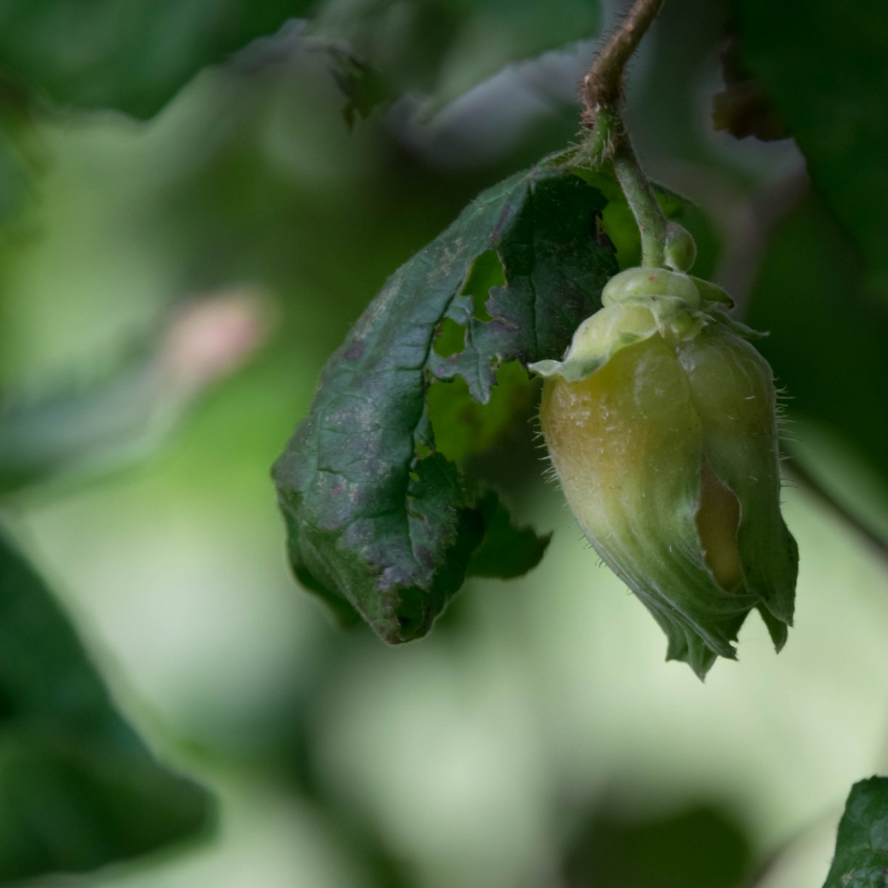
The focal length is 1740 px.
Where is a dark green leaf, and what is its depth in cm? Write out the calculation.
Location: (385, 378)
Endpoints: (323, 595), (556, 171)
Apparent size = √((556 - 323)² + (595 - 171)²) = 484 px
Physical size ≈ 4.1 cm
Distance = focal length × physical size / apparent size = 1740 × 4.1 / 484 = 14.7 cm
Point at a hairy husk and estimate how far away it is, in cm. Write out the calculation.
Location: (676, 466)
Endpoints: (619, 276), (734, 655)
Apparent size = √((734 - 619)² + (655 - 276)²) = 396 px
Physical size ≈ 3.1 cm
Distance = focal length × physical size / apparent size = 1740 × 3.1 / 396 = 13.6 cm
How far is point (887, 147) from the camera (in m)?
0.190
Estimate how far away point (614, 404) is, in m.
0.139
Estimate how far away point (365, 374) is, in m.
0.149
